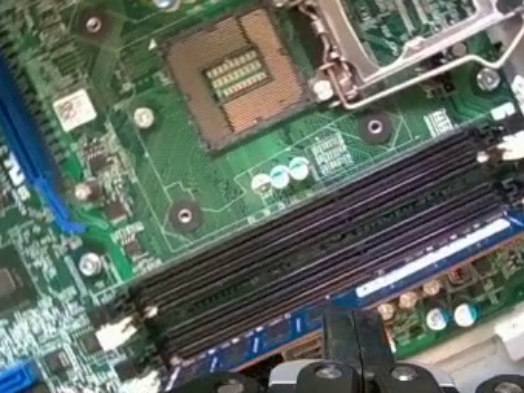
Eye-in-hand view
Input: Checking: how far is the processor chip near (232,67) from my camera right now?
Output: The processor chip near (232,67) sits about 21.5 cm away.
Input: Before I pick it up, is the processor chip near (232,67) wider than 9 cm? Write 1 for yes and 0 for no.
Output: 0
